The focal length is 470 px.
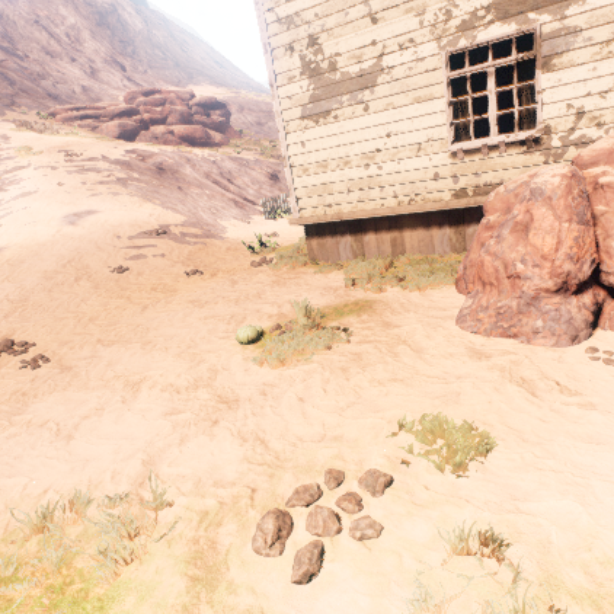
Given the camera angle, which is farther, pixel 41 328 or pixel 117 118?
pixel 117 118

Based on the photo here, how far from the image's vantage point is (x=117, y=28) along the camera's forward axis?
64.2m

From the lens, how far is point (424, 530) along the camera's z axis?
258 cm

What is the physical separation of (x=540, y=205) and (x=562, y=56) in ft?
12.0

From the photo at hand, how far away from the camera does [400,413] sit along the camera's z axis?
3756 millimetres

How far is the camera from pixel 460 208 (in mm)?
8233

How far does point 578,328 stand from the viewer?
4.43 m

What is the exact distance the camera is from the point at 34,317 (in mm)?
8912

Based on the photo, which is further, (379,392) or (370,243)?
(370,243)

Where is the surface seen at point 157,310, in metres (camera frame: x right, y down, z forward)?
(-2.76, 0.08, 8.63)

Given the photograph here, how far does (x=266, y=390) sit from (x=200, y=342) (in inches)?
82.4

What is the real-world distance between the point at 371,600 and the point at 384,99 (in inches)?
310

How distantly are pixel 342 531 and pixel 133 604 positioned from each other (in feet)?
3.88

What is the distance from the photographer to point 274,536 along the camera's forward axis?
8.66 feet

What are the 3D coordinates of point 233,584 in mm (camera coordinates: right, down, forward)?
(-390, 1476, 2450)

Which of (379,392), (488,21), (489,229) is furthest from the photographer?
(488,21)

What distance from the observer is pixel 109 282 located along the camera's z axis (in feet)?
35.4

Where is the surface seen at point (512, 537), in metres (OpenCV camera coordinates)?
(1.08, 1.21, 2.42)

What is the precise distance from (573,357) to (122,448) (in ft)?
13.4

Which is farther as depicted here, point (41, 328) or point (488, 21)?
point (41, 328)

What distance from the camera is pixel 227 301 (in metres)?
8.30

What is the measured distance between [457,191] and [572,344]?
4.34 meters

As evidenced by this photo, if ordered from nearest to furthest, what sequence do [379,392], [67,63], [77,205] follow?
[379,392], [77,205], [67,63]
